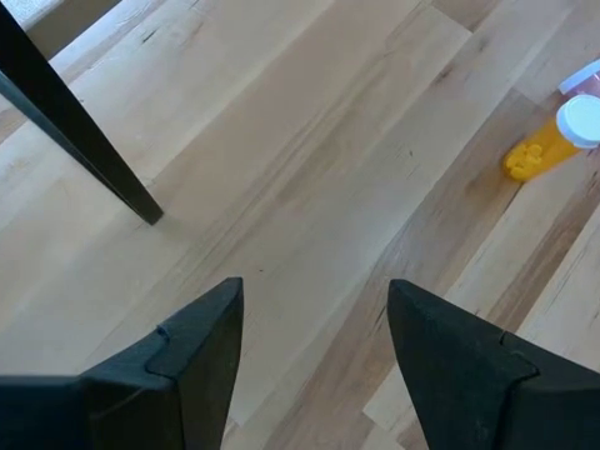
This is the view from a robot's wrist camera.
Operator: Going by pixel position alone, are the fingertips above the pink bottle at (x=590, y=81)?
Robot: No.
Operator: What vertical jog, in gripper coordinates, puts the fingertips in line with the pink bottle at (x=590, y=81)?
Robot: Go 0.056 m up.
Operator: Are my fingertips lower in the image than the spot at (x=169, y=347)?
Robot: No.
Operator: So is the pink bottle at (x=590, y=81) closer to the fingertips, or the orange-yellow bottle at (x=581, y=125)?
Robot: That's the orange-yellow bottle.
